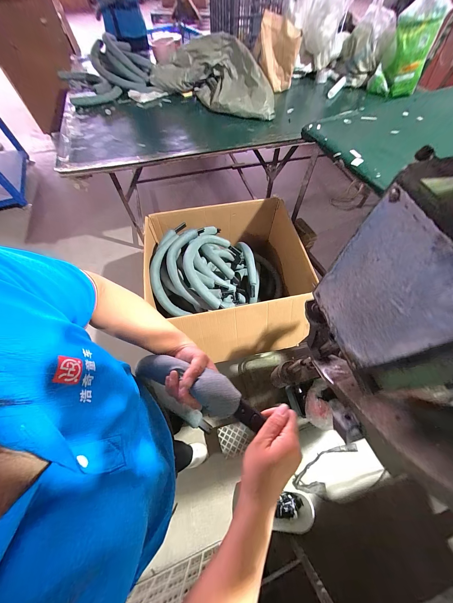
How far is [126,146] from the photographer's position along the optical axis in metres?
1.210

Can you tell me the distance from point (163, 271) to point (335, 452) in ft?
4.174

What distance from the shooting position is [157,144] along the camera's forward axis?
1.225 meters

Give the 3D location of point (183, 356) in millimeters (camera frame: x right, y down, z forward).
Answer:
(-75, 97, 387)

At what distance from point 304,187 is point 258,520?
126.8 cm

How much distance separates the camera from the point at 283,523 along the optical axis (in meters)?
0.997

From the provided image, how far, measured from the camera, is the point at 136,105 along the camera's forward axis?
1.391m

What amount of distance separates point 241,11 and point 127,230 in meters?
1.463

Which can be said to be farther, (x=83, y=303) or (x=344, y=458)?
(x=344, y=458)

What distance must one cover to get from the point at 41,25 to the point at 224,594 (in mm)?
2855

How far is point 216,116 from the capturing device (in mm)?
1319

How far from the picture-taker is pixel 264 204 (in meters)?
1.209

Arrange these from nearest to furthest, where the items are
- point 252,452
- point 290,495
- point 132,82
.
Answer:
point 252,452, point 290,495, point 132,82

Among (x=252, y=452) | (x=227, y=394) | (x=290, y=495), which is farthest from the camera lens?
(x=290, y=495)

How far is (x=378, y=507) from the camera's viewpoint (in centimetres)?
102.4

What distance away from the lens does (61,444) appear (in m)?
0.168

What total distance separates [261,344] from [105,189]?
1.291 m

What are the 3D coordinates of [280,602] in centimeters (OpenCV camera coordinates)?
(16.6, 92.0, 67.1)

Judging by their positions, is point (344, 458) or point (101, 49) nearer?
point (344, 458)

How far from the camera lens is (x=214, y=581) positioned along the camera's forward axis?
0.762 feet

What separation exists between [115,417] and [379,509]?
1.406 metres

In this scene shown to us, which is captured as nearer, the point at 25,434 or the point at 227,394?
the point at 25,434

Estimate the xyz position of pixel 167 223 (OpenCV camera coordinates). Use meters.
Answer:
(-0.318, -0.422, 1.181)
